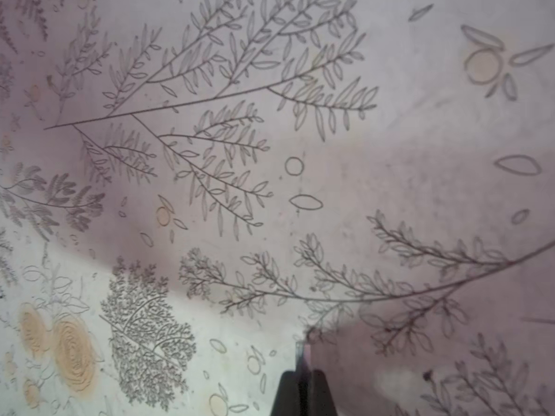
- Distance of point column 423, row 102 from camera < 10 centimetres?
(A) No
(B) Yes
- (B)
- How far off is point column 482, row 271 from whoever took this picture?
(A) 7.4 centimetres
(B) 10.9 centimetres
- (A)
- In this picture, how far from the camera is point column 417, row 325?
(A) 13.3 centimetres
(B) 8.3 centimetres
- (B)
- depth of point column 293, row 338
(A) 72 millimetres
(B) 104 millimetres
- (B)
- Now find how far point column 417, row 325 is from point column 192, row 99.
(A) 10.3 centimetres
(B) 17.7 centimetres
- (A)
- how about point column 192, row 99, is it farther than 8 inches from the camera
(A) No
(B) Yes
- (A)
